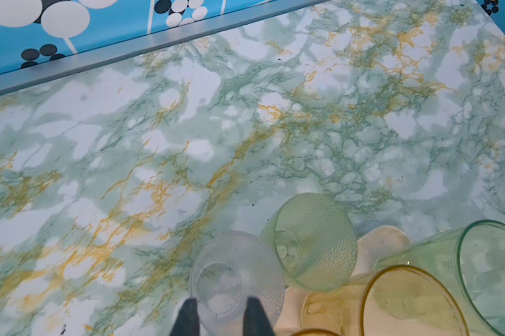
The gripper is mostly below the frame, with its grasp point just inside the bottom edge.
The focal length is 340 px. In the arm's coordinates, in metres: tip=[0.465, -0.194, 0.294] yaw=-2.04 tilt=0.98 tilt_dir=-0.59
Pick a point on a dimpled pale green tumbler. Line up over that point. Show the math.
Dimpled pale green tumbler: pixel (311, 236)
Going straight down, the gripper lands at: (162, 320)
Gap right in the picture ≈ 0.121 m
Gap up in the picture ≈ 0.061 m
Picture right, in the arm's axes = (cos(yaw), sin(yaw)) = (cos(-2.04), sin(-2.04)) = (-0.452, -0.892)
Picture up, in the arm's axes = (-sin(yaw), cos(yaw)) = (0.892, -0.452)
Move = gap right × picture right + gap up × picture up = 0.121 × (-0.452, -0.892) + 0.061 × (0.892, -0.452) = (0.000, -0.136) m
Target = tip + move = (0.465, -0.194) + (0.000, -0.136) = (0.465, -0.330) m
Length of the move = √(0.000² + (-0.136)²) = 0.136 m
Lined up to begin with (within 0.02 m)? 0.136 ≥ 0.02, so no
